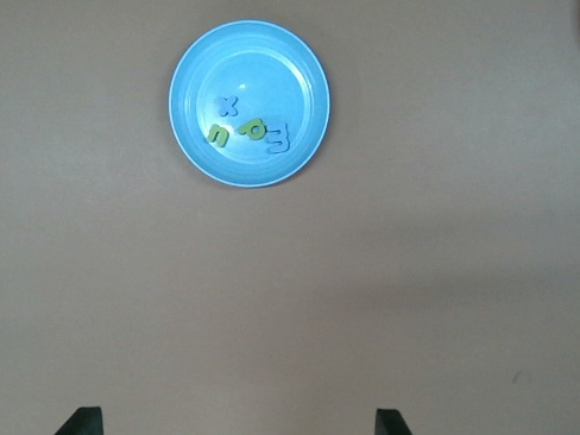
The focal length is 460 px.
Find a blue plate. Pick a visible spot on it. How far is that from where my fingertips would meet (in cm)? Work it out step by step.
Where the fingertips would meet: pixel (238, 434), depth ≈ 16.4 cm
Blue plate: pixel (248, 94), depth ≈ 58.4 cm
Forward = object depth - fingertip depth = 58.4 - 16.4 = 42.0 cm
Right of the fingertips ≈ -1.3 cm
Down from the fingertips ≈ -27.3 cm
Total distance = sqrt(forward^2 + right^2 + down^2) = sqrt(42.0^2 + (-1.3)^2 + (-27.3)^2) = 50.1 cm
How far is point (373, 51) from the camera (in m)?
0.578
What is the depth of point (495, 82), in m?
0.584
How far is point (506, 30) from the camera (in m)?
0.573
